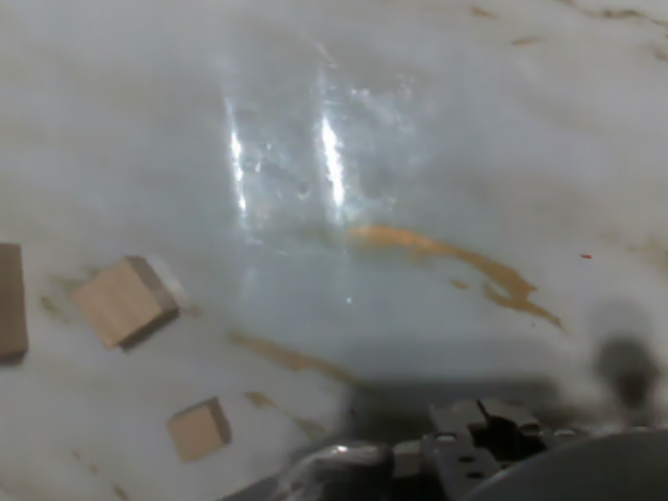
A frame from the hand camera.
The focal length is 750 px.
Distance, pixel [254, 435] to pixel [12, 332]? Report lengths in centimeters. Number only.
11.8
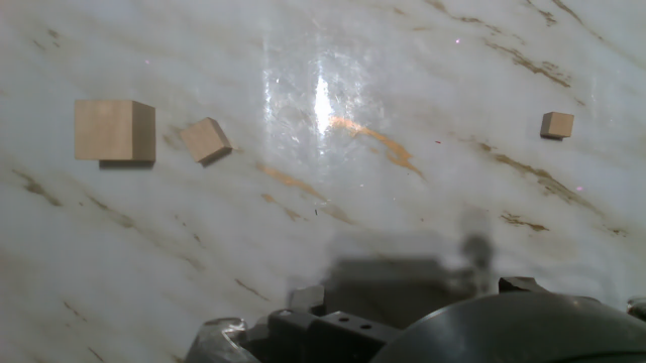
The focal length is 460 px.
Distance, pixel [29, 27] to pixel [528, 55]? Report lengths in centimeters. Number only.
46.2
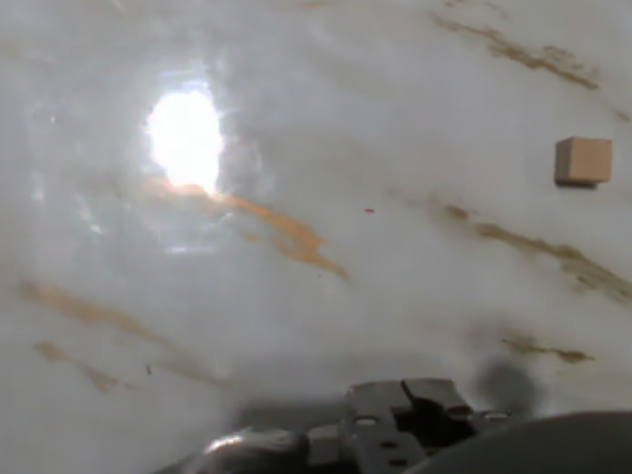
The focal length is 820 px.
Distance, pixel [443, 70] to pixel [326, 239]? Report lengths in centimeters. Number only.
10.3
